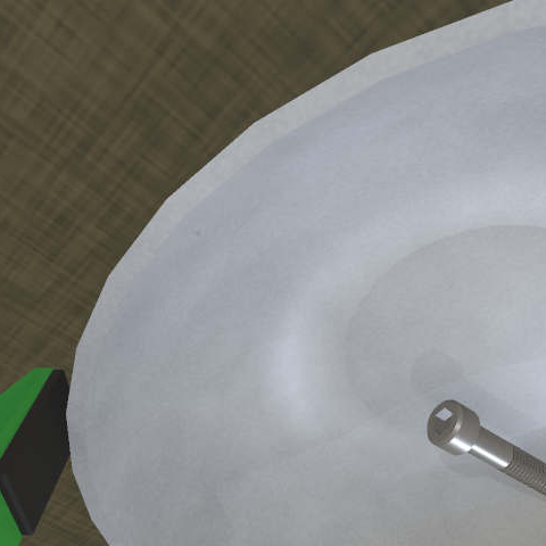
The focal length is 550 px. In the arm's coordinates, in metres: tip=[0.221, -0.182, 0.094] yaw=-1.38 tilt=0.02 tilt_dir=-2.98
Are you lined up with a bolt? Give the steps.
Bolt: at (469, 437)
Where the gripper would land: (357, 289)
Gap right in the image ~ 0.029 m
Gap up in the image ~ -0.034 m
Image right, in the arm's axes = (cos(yaw), sin(yaw)) = (cos(-1.38), sin(-1.38)) = (0.190, -0.982)
Image up, in the arm's axes = (-sin(yaw), cos(yaw)) = (0.982, 0.190)
Move = gap right * image right + gap up * image up = 0.029 * (0.190, -0.982) + (-0.034) * (0.982, 0.190) = (-0.028, -0.035) m
Target = tip + move = (0.221, -0.182) + (-0.028, -0.035) = (0.193, -0.217) m
Distance to move = sqrt((-0.028)**2 + (-0.035)**2) = 0.045 m
Lined up (within 0.02 m)? 0.045 >= 0.02, so no
